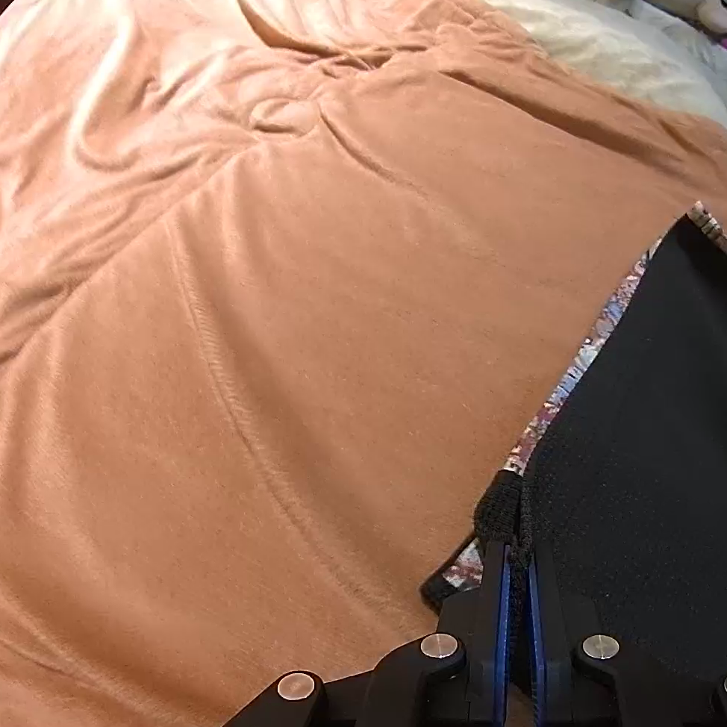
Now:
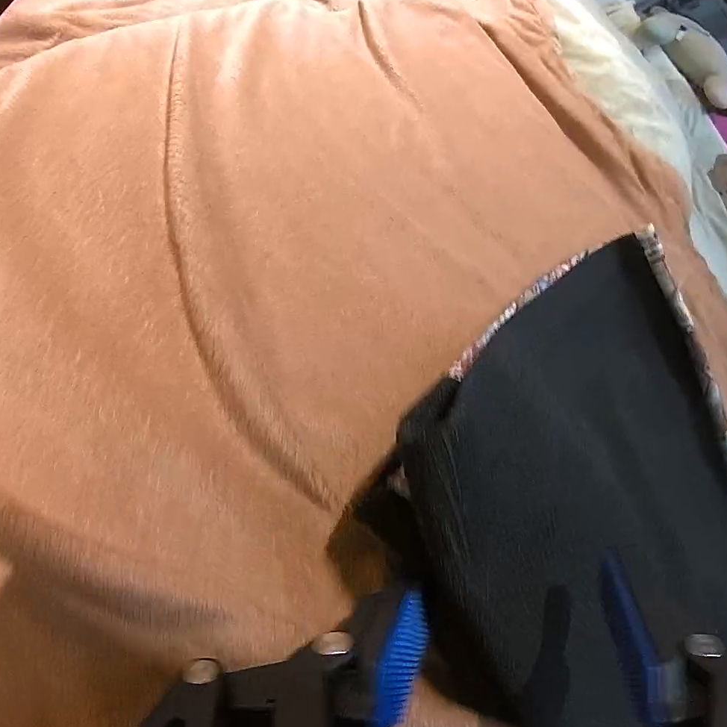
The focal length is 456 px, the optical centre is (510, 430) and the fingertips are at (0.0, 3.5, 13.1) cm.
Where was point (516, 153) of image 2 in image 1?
[535, 186]
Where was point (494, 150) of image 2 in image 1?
[512, 195]
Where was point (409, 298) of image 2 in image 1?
[473, 391]
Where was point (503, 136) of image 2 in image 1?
[515, 177]
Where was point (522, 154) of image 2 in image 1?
[541, 185]
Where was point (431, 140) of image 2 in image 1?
[446, 218]
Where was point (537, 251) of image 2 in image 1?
[594, 277]
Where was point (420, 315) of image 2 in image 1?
[488, 403]
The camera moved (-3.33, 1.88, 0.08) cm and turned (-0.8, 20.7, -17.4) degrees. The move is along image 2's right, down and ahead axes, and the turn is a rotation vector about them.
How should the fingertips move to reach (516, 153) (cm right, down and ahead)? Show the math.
Same point in image 1: (535, 186)
Lens distortion: too large to triangulate
Depth ≈ 26.7 cm
Right of the camera ≈ 0.4 cm
Down from the camera ≈ -18.7 cm
Offset = (right, down, depth) - fingertips = (0.4, -18.7, 26.7) - (0.0, 3.5, 13.1) = (0.4, -22.2, 13.6) cm
If I closed now, would that point be between the fingertips? no
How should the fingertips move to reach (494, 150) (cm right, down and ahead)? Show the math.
Same point in image 1: (512, 195)
Lens distortion: too large to triangulate
Depth ≈ 24.9 cm
Right of the camera ≈ -1.0 cm
Down from the camera ≈ -17.7 cm
Offset = (right, down, depth) - fingertips = (-1.0, -17.7, 24.9) - (0.0, 3.5, 13.1) = (-1.0, -21.2, 11.8) cm
If I closed now, would that point be between the fingertips? no
